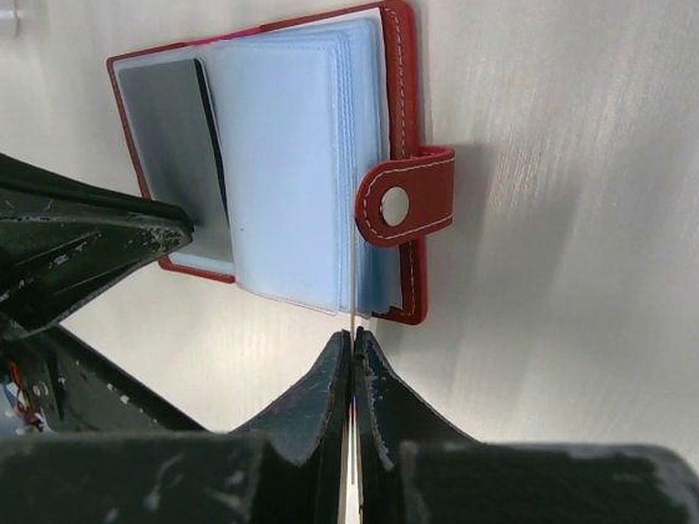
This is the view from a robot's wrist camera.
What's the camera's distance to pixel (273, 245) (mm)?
193

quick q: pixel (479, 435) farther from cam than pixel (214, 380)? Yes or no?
No

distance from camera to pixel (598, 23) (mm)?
116

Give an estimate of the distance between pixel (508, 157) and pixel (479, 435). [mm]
101

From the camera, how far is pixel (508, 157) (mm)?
138

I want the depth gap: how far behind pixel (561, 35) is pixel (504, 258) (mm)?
27

